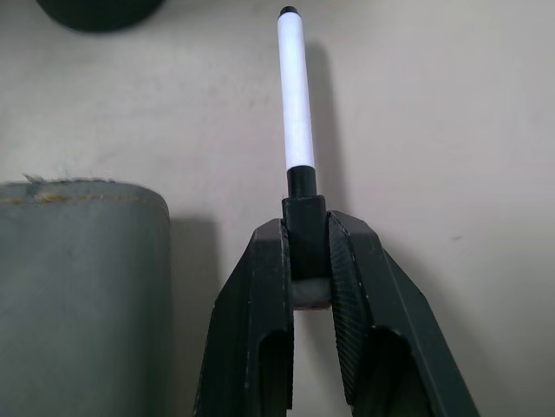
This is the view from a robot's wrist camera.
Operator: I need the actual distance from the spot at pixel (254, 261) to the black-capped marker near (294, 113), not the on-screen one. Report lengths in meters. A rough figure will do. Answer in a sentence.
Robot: The black-capped marker near (294, 113) lies at a distance from the spot at pixel (254, 261) of about 0.06 m.
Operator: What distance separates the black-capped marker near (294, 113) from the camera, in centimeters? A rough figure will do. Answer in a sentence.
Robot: In camera coordinates, the black-capped marker near (294, 113) has a depth of 11 cm.
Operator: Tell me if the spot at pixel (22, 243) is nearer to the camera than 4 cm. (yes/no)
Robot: no
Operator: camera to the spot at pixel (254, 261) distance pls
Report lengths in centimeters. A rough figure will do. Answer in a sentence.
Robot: Seen from the camera, the spot at pixel (254, 261) lies at a depth of 7 cm.
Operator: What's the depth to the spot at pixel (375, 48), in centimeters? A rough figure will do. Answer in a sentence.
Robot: In camera coordinates, the spot at pixel (375, 48) has a depth of 14 cm.
